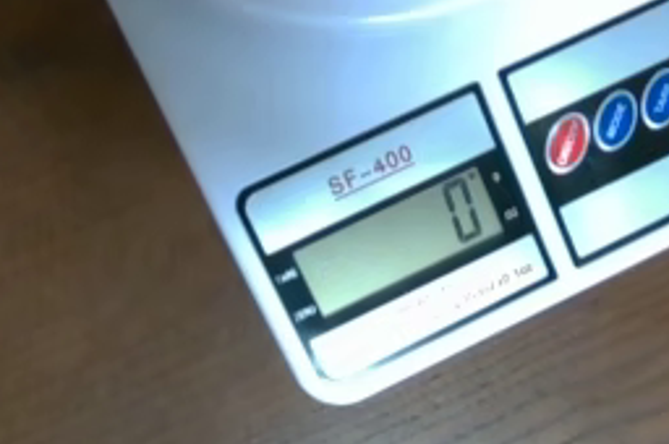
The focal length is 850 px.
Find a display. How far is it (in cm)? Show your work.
Location: (442, 220)
Edges: (309, 285), (490, 198)
Span in the image = √((490 - 309)² + (285 - 198)²) = 201 px
Real span ≈ 5.1 cm
Depth = focal length × real span / span in the image = 850 × 5.1 / 201 = 21.6 cm
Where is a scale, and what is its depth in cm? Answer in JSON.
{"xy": [471, 124], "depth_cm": 21.5}
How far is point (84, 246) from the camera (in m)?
0.223
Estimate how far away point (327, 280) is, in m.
0.215
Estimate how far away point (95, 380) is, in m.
0.225
